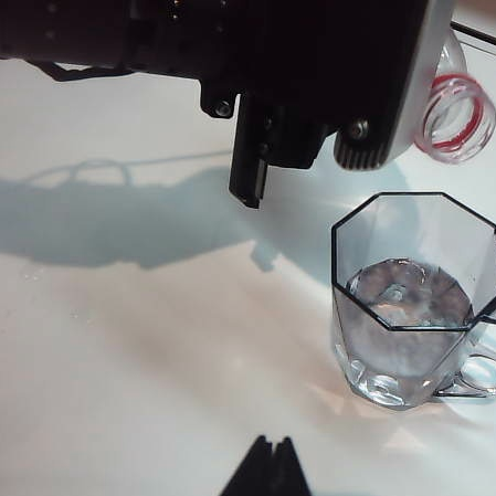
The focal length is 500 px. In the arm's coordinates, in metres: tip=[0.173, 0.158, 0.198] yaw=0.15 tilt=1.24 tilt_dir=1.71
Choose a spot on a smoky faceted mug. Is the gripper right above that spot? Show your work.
Smoky faceted mug: pixel (418, 298)
Going straight down, the gripper lands: below the image
Gap right in the image ≈ 0.068 m
Gap up in the image ≈ 0.146 m
Image right, in the arm's axes = (cos(yaw), sin(yaw)) = (cos(0.15), sin(0.15)) = (0.989, 0.149)
Image up, in the arm's axes = (-sin(yaw), cos(yaw)) = (-0.149, 0.989)
Move = gap right × image right + gap up × image up = 0.068 × (0.989, 0.149) + 0.146 × (-0.149, 0.989) = (0.045, 0.155) m
Goal = tip + move = (0.173, 0.158) + (0.045, 0.155) = (0.218, 0.313) m
Distance to move = √(0.045² + 0.155²) = 0.161 m
Lined up (within 0.02 m)? 0.161 ≥ 0.02, so no
